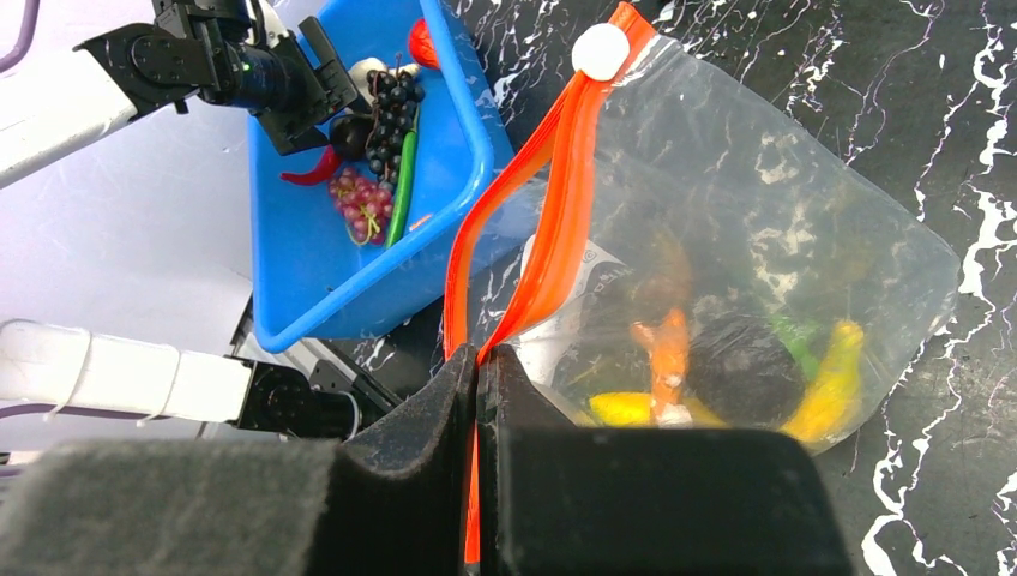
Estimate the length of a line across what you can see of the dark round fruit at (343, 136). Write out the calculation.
Real size ≈ 4.9 cm
Edge pixels: (329, 134), (367, 140)
Size in pixels = √((367 - 329)² + (140 - 134)²) = 38 px
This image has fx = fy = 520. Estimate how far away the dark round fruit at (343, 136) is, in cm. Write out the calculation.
Distance from the camera = focal length × real size / size in pixels = 520 × 4.9 / 38 = 67.1 cm
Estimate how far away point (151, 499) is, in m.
0.031
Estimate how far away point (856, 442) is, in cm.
31.1
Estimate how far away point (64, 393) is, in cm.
36.8
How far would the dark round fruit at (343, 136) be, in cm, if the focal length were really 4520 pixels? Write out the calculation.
Distance from the camera = focal length × real size / size in pixels = 4520 × 4.9 / 38 = 582.8 cm
